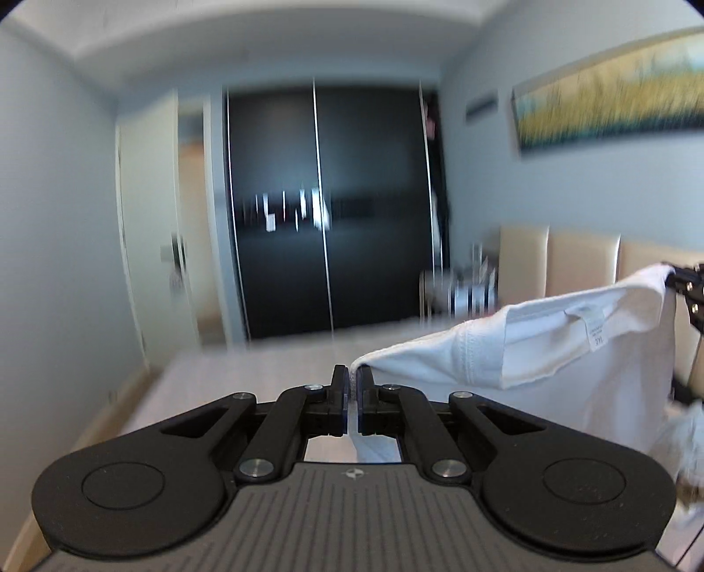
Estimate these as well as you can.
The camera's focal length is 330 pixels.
direct distance the point at (x=154, y=200)–the point at (x=249, y=56) (feet):
4
the point at (x=100, y=342) or the point at (x=144, y=422) in front:
point at (x=144, y=422)
the point at (x=328, y=119) distance from lens (feet):
7
the point at (x=249, y=56) depth value (feet):
6
3D dist the point at (x=345, y=70) to the point at (x=100, y=342) (feet):
8
the point at (x=440, y=301) to the point at (x=328, y=119) dist (feet):
5
